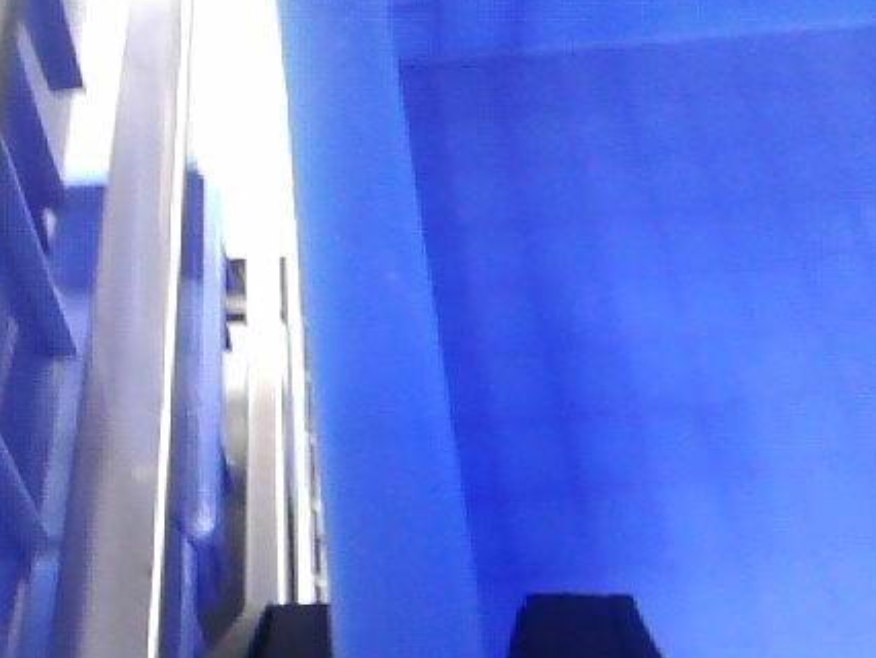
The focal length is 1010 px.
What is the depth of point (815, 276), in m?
0.299
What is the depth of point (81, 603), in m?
0.352
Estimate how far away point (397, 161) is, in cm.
12.7
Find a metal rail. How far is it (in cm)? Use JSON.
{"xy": [124, 399], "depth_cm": 39.8}
